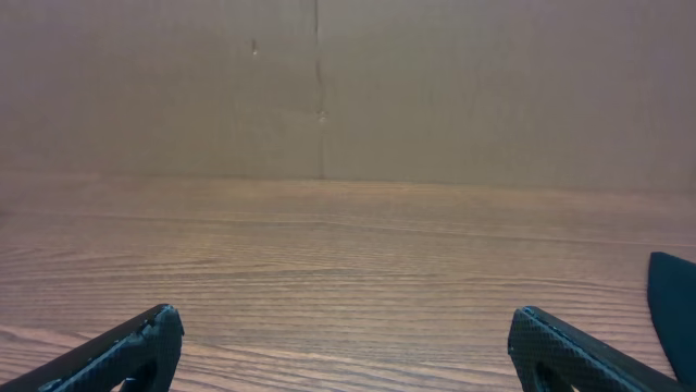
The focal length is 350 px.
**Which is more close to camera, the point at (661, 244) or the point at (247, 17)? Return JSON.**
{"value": "point at (661, 244)"}

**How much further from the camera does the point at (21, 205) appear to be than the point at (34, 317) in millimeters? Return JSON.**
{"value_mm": 222}

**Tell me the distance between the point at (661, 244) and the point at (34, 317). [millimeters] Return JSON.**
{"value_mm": 725}

